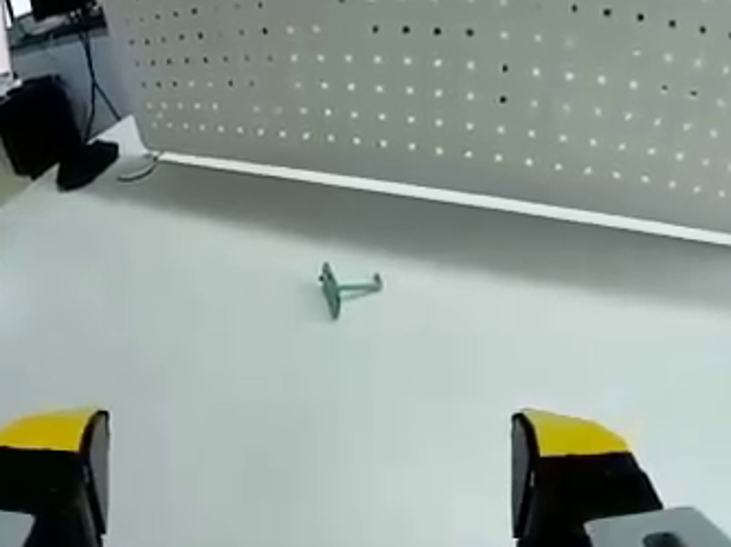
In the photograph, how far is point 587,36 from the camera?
0.273 meters

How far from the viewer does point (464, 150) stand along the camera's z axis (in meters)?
0.374

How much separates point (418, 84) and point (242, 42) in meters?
0.167

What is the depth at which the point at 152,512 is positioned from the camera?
0.213 meters

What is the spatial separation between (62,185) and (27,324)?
242 mm

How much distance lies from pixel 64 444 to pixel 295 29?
36.2 cm

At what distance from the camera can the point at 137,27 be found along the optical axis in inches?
15.67

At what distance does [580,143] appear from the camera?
330mm

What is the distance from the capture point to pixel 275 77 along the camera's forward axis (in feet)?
1.273

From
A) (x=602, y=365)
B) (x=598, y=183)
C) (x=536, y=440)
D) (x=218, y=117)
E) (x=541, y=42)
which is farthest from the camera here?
(x=218, y=117)

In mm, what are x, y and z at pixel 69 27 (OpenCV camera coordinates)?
(-1681, -1367, 1974)

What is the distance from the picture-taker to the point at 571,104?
312 millimetres

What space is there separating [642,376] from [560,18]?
9.68 inches

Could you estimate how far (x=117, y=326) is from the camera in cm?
31.8

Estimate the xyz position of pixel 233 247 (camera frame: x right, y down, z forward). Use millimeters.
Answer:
(-112, -21, 384)

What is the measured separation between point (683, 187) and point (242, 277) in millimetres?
371

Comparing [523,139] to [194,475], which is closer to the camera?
[194,475]

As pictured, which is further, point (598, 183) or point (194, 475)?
point (598, 183)

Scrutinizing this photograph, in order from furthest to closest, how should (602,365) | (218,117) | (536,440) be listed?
(218,117), (602,365), (536,440)

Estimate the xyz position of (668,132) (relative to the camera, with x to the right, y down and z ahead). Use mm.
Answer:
(240, -96, 294)

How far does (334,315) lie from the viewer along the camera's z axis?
316mm

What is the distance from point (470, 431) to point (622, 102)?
25.4 cm
